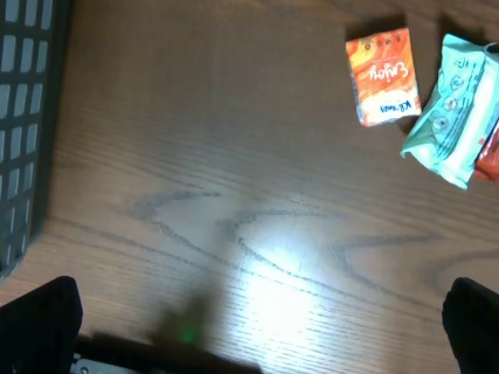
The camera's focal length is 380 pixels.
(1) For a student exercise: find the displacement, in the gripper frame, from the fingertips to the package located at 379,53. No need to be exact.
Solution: right 10 centimetres, up 2 centimetres, forward 25 centimetres
